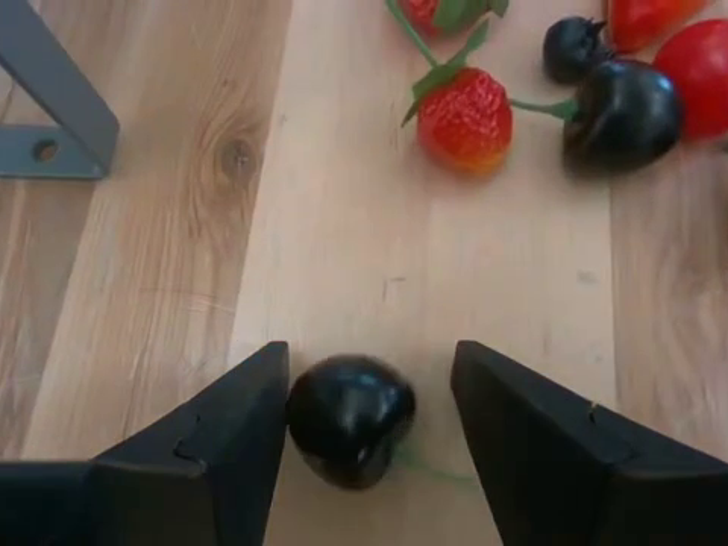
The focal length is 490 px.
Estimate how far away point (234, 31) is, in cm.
13.8
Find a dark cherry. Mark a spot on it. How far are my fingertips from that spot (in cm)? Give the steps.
Where the fingertips would meet: pixel (382, 363), depth: about 11.0 cm
Dark cherry: pixel (349, 420), depth: about 9.0 cm
Forward = object depth - fingertip depth = 9.0 - 11.0 = -2.0 cm
Right of the fingertips: about -0.8 cm
Down from the fingertips: about 0.7 cm
Straight-line distance = sqrt(forward^2 + right^2 + down^2) = sqrt((-2.0)^2 + (-0.8)^2 + 0.7^2) = 2.3 cm
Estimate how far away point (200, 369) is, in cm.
11.3
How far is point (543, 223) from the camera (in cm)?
11.8
